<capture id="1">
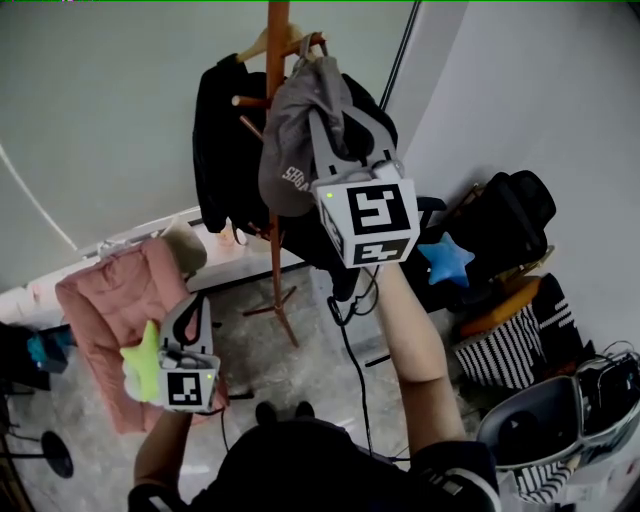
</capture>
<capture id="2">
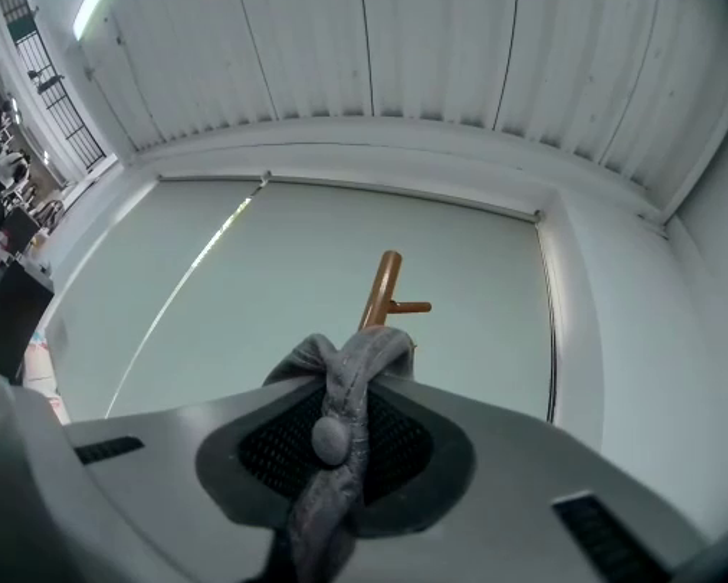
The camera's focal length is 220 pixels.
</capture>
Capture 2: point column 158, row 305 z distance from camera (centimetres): 90.8
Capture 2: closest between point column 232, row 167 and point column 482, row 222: point column 482, row 222
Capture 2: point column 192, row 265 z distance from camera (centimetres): 103.5
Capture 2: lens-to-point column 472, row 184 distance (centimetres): 106.2
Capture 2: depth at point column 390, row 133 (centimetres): 108.5
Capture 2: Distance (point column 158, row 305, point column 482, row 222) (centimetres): 182.6
